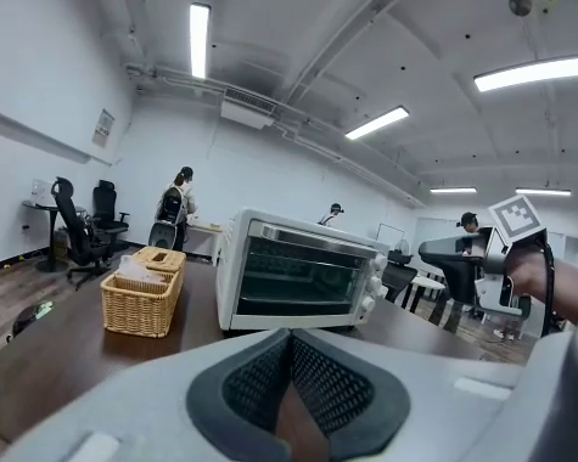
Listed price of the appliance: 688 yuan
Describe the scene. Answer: A gripper points toward a brown table in a large white room with long ceiling lights. A white countertop appliance with a glass door and a woven container are on the table. Several people wearing caps are in the background, and black office chairs stand on the left.
How do point <243, 134> and the oven near <296, 272> compare, which is closer to the camera? Answer: the oven near <296, 272>
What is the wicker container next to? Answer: The wicker container is on the table next to a white toaster oven.
For this image, determine the depth of point <325, 196>. Answer: 4.3 metres
I'd like the distance from the camera to point <422, 91>. Answer: 2.3 metres
Camera-to-point <372, 170> range? Answer: 4.4 metres
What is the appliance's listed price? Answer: The appliance's listed price is 688 yuan.
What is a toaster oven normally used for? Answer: Toasting, baking or reheating food.
